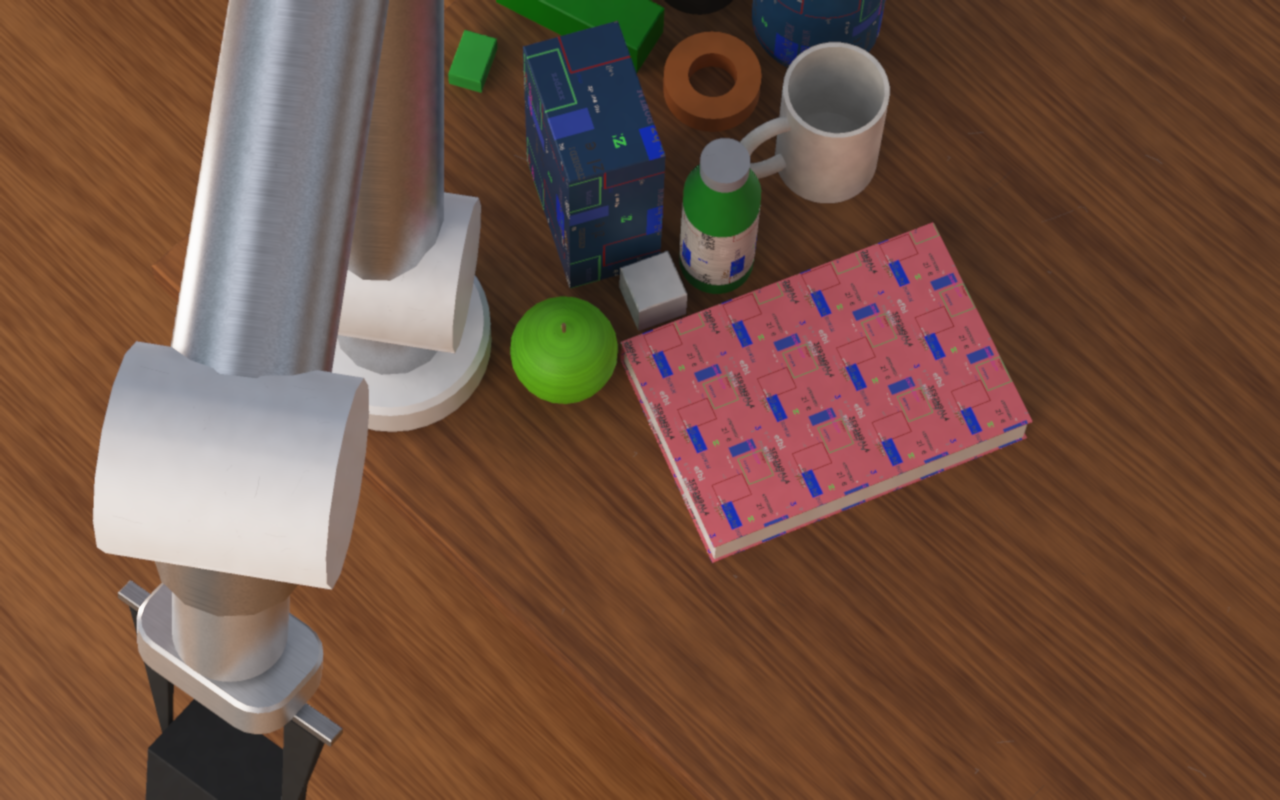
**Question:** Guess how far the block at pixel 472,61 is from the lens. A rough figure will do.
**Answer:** 2.2 m

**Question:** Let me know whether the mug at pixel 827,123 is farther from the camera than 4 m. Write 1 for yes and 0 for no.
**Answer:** 0

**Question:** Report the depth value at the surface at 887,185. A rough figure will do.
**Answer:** 2.2 m

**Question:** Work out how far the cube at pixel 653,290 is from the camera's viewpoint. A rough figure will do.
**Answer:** 2.1 m

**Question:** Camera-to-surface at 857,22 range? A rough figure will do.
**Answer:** 2.2 m

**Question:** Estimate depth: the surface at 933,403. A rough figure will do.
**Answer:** 2.1 m

